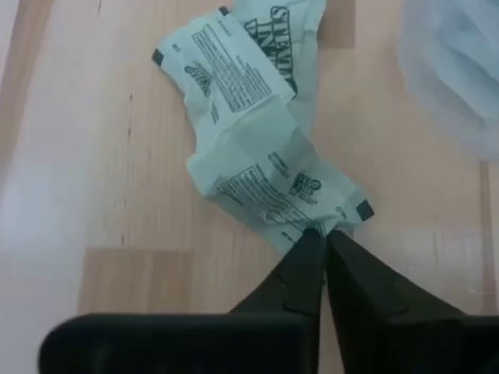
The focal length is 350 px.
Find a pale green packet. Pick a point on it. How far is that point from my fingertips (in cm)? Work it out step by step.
Where the fingertips would meet: pixel (324, 242), depth: about 10.9 cm
Pale green packet: pixel (262, 175), depth: about 9.4 cm
Forward = object depth - fingertip depth = 9.4 - 10.9 = -1.5 cm
Right of the fingertips: about -1.8 cm
Down from the fingertips: about -2.1 cm
Distance = sqrt(forward^2 + right^2 + down^2) = sqrt((-1.5)^2 + (-1.8)^2 + (-2.1)^2) = 3.1 cm
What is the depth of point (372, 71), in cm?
10.3
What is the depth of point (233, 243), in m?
0.098
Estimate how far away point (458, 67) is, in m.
0.101
